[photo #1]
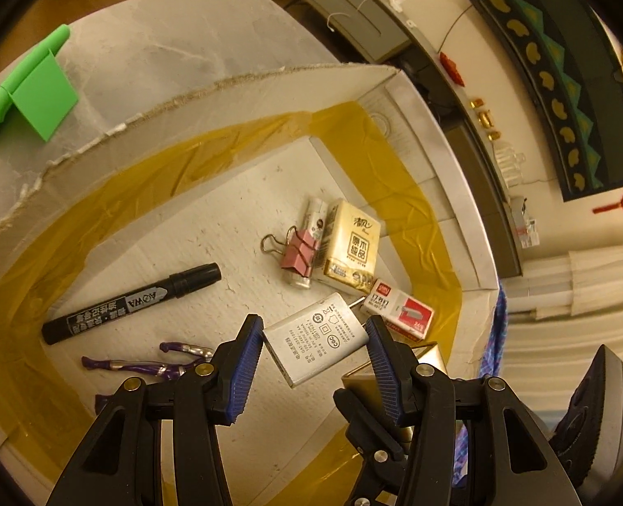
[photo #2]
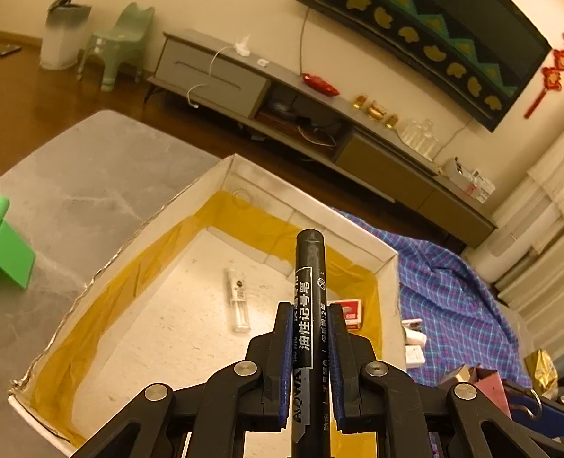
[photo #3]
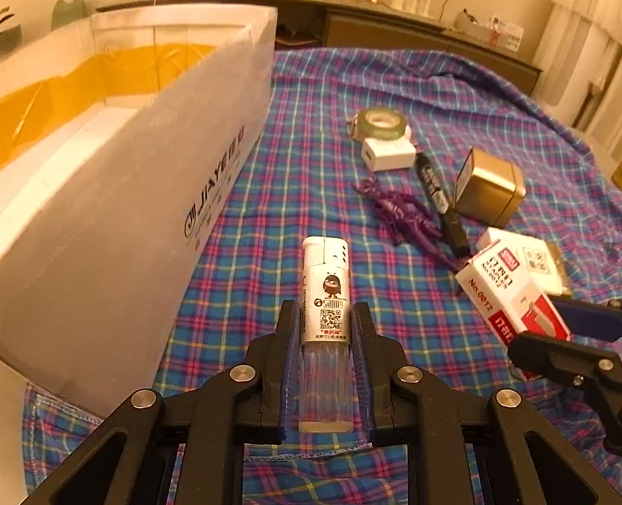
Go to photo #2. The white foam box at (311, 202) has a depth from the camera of 31.8 cm.
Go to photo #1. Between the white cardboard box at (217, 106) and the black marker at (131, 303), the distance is 12.1 cm.
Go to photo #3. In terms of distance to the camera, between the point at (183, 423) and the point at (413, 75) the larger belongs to the point at (413, 75).
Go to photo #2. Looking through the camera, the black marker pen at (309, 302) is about 11.3 cm away.
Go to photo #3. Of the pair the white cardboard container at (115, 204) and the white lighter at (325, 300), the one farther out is the white lighter.
